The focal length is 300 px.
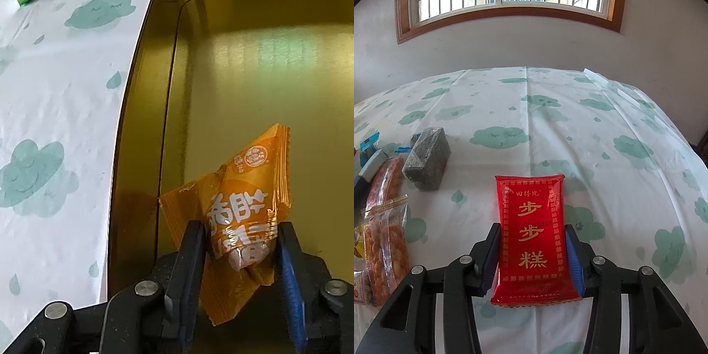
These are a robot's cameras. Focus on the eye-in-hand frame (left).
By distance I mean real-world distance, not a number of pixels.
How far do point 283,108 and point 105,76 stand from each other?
0.122 m

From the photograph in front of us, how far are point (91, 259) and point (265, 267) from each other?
0.097 m

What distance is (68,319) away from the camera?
0.243 ft

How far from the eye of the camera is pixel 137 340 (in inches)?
2.53

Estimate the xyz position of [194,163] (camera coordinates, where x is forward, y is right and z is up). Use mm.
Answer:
(160, 9, 7)

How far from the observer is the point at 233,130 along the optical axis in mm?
160

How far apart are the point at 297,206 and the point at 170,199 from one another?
0.061 m

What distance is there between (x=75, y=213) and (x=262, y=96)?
12.7 cm

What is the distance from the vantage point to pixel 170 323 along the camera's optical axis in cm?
7.4

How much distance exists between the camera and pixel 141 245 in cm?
12.7

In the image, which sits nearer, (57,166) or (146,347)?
(146,347)

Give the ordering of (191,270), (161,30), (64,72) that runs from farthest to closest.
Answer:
(64,72)
(161,30)
(191,270)

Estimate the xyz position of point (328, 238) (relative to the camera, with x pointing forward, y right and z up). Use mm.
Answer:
(128, 70, -31)

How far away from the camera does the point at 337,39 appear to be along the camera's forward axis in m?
0.159

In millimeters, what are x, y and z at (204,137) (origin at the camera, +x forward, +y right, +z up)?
(163, 15, 21)

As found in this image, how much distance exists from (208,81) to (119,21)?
0.344 feet

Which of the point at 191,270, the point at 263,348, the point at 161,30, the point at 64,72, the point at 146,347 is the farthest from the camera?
the point at 64,72

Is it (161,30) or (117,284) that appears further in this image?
(161,30)

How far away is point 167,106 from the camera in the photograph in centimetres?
16.8

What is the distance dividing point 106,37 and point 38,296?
18.9cm

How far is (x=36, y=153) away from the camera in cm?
19.7

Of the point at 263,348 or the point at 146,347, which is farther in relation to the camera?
the point at 263,348

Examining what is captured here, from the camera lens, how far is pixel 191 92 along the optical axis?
0.175 metres
